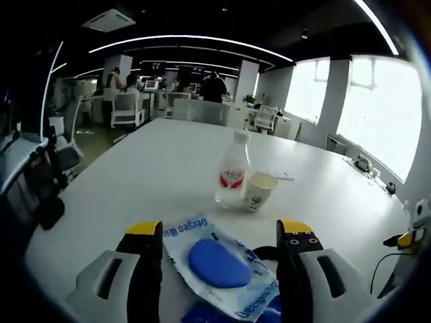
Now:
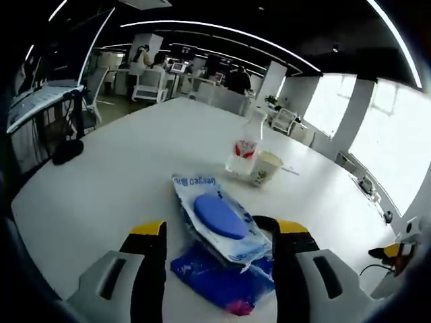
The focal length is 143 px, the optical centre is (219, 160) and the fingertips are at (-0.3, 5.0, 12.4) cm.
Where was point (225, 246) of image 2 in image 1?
[231, 301]
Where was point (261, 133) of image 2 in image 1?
[247, 155]
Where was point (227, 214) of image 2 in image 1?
[227, 260]
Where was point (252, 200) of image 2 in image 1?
[251, 229]
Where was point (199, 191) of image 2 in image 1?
[191, 239]
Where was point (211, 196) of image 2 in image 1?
[205, 242]
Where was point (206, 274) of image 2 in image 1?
out of view
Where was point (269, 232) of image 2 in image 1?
[274, 261]
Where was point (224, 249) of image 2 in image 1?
[230, 307]
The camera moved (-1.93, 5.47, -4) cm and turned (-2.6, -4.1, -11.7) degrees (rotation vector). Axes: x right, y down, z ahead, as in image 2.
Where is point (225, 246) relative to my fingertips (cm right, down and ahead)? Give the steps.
Same point in image 1: (231, 301)
Lens distortion: too large to triangulate
Depth by eye ~ 15.1 cm
Right of the camera ~ 0.7 cm
Down from the camera ~ 10.4 cm
Offset = (right, down, depth) - fingertips = (0.7, 10.4, 15.1) - (-0.3, 5.0, 12.4) = (1.0, 5.4, 2.7) cm
Between the fingers? no
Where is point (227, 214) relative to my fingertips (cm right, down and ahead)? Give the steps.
Same point in image 1: (227, 260)
Lens distortion: too large to triangulate
Depth by eye ~ 22.2 cm
Right of the camera ~ 1.3 cm
Down from the camera ~ 9.0 cm
Offset = (right, down, depth) - fingertips = (1.3, 9.0, 22.2) - (-0.3, 5.0, 12.4) = (1.6, 4.0, 9.8) cm
Between the fingers? no
